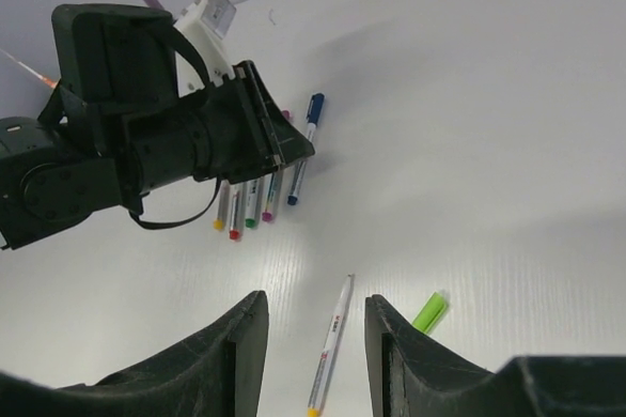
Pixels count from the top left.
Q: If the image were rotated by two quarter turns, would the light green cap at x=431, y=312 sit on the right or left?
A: left
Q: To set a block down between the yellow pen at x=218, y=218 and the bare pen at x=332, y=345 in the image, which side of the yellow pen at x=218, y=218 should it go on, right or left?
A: right
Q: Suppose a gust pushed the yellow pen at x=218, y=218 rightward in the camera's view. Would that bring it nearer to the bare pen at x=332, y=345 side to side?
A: yes
